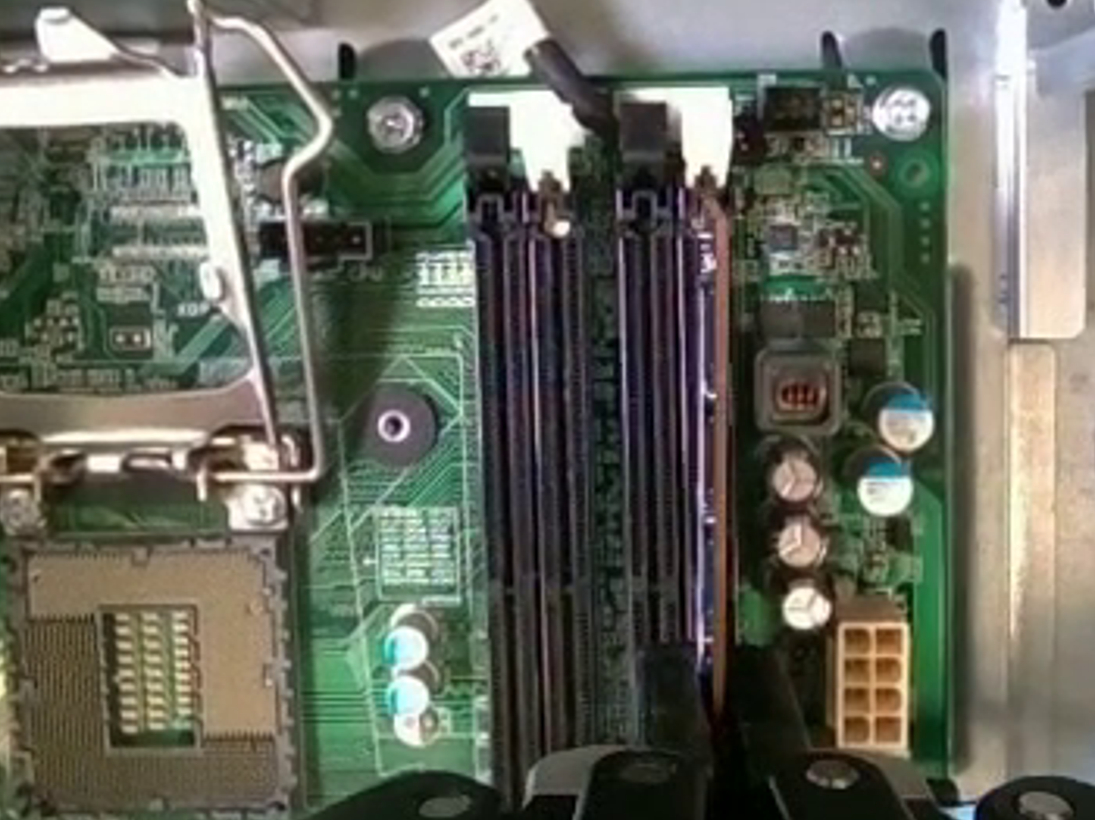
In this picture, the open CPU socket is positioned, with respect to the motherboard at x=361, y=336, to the left.
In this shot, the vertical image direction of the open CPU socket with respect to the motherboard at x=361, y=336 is down.
